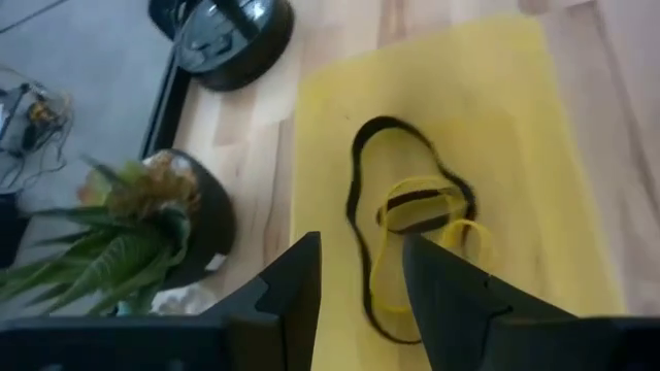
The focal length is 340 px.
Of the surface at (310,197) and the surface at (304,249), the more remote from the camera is the surface at (310,197).
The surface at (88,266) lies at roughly 6.3 inches from the camera.
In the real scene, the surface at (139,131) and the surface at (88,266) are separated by 78.9 inches, point to point.
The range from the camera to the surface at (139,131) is 73.8 inches.
